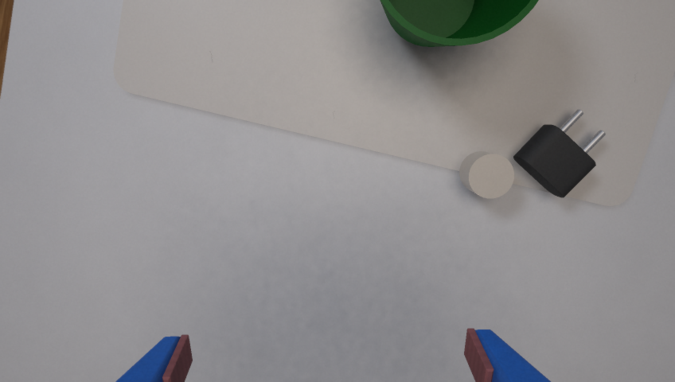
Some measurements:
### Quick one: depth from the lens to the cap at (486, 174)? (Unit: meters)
About 0.260 meters.

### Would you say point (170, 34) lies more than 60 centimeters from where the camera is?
No.

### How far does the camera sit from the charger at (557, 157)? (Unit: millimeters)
About 260 millimeters.

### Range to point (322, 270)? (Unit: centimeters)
About 30.1 centimeters.

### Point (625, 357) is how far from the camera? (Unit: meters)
About 0.303 meters.

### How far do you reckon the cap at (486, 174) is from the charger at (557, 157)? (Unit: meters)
About 0.043 meters.

